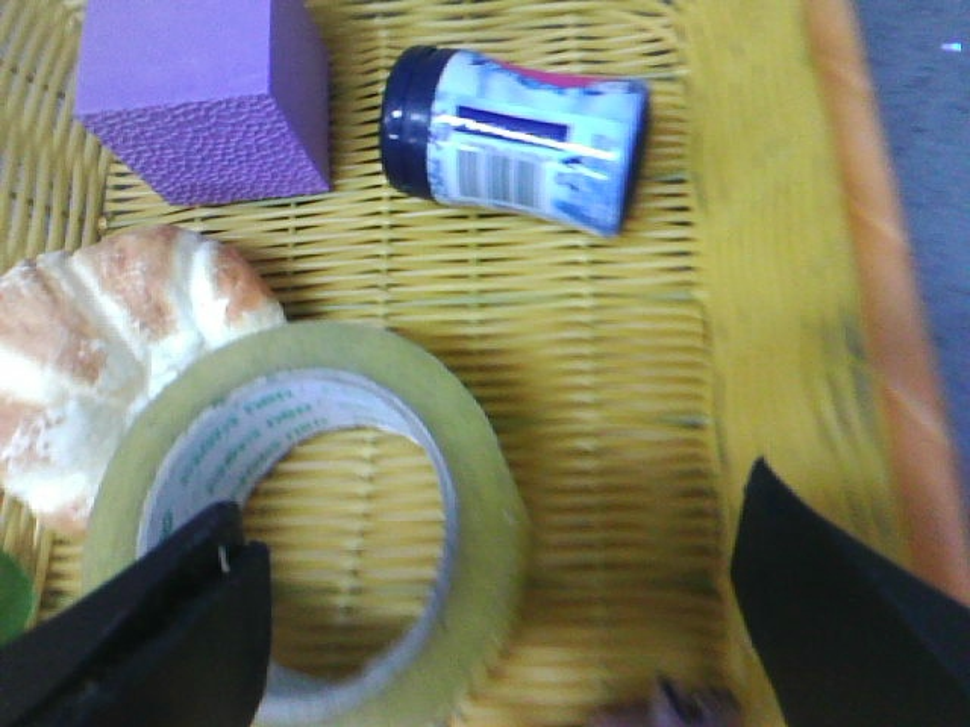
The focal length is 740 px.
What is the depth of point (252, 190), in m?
0.266
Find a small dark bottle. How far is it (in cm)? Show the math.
Location: (516, 137)
Edge pixels: (498, 209), (522, 70)
Size in pixels = √((522 − 498)² + (209 − 70)²) = 141 px
True size ≈ 4.2 cm
Depth = focal length × true size / size in pixels = 740 × 4.2 / 141 = 22.0 cm
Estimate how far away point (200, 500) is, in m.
0.214
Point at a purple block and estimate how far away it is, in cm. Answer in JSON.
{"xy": [205, 99], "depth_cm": 21.9}
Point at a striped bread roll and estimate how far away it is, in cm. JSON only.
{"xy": [106, 349], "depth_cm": 22.6}
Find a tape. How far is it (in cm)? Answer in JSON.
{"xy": [305, 517], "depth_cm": 24.6}
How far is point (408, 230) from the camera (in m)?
0.270
